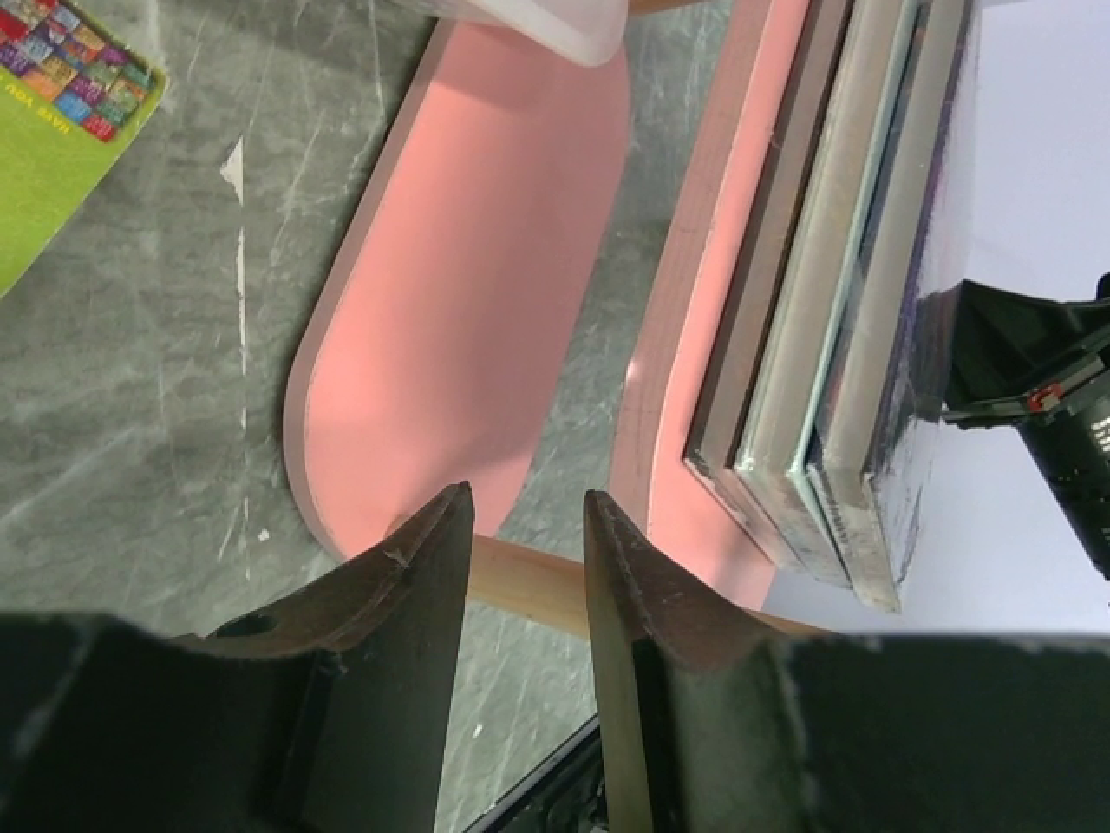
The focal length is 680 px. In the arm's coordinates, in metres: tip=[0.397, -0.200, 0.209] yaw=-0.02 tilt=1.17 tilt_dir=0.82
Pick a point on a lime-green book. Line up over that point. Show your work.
Lime-green book: pixel (78, 94)
Going straight down, the gripper lands at: (104, 427)
Offset right in the image ≈ -0.019 m
Offset up in the image ≈ 0.107 m
Image right, in the arm's axes = (cos(yaw), sin(yaw)) = (cos(-0.02), sin(-0.02)) = (1.000, -0.020)
Image up, in the arm's axes = (-sin(yaw), cos(yaw)) = (0.020, 1.000)
Move = offset right × image right + offset up × image up = -0.019 × (1.000, -0.020) + 0.107 × (0.020, 1.000) = (-0.017, 0.107) m
Target = tip + move = (0.397, -0.200) + (-0.017, 0.107) = (0.380, -0.093) m
Distance to move = √((-0.017)² + 0.107²) = 0.108 m
Lined up to begin with (within 0.02 m)? 0.108 ≥ 0.02, so no
